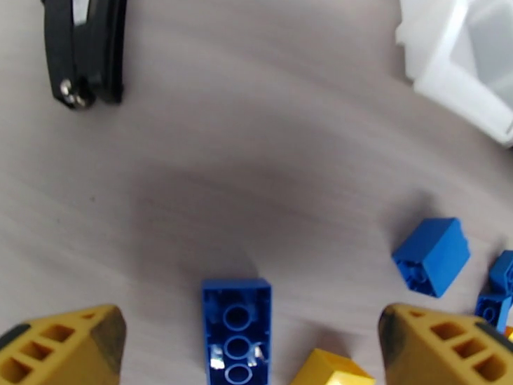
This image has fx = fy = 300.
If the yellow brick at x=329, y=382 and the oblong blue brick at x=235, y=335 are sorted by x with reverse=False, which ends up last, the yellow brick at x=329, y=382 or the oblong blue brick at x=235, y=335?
the yellow brick

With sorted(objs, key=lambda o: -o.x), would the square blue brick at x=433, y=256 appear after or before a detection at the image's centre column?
before

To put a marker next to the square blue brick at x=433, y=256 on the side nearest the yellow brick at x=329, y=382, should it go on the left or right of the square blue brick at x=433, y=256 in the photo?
left

